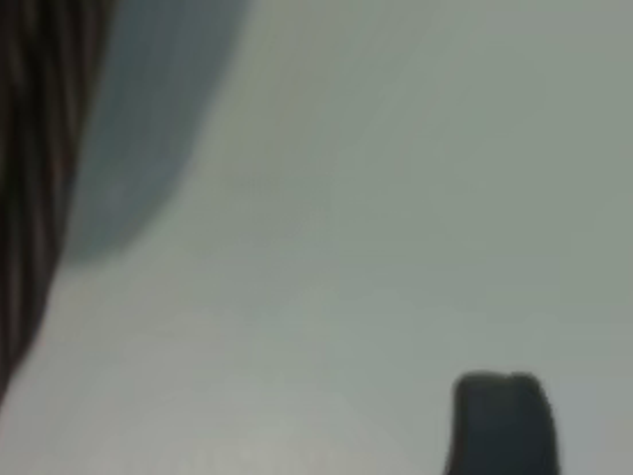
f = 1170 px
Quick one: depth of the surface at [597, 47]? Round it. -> roughly 0.23 m
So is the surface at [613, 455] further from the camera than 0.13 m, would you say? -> yes
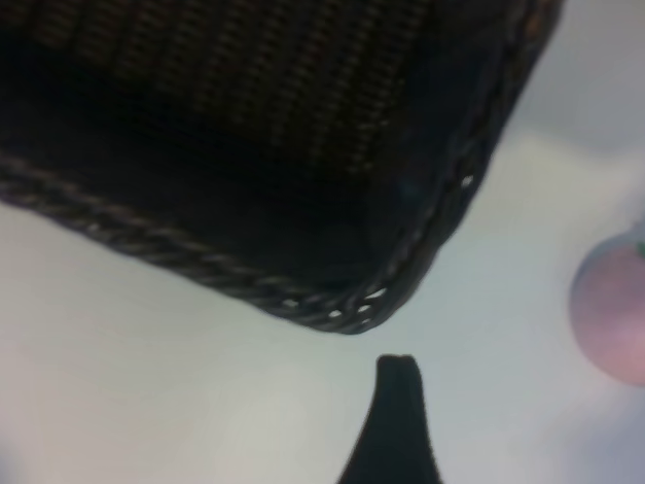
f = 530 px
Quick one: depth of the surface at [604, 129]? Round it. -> roughly 0.22 m
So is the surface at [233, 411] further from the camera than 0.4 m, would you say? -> no
